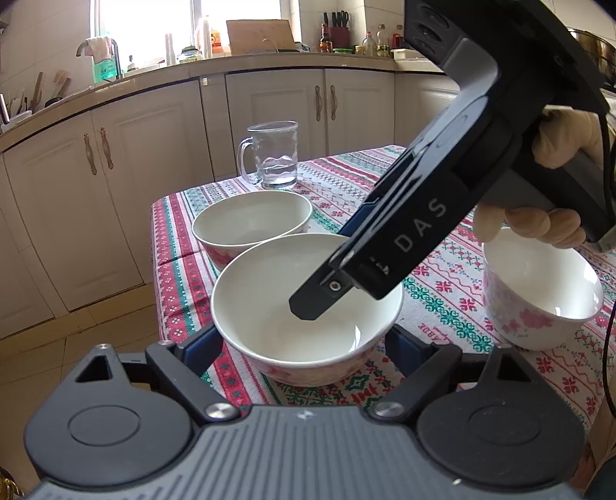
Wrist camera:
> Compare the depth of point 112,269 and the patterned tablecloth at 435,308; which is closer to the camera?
patterned tablecloth at 435,308
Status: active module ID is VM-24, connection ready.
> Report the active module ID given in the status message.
The active module ID is VM-24.
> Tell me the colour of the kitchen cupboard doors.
The cupboard doors are off-white.
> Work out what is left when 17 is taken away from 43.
Taking 17 away from 43 leaves 26.
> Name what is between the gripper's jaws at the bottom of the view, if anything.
A white bowl
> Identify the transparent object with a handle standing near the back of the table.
A glass mug
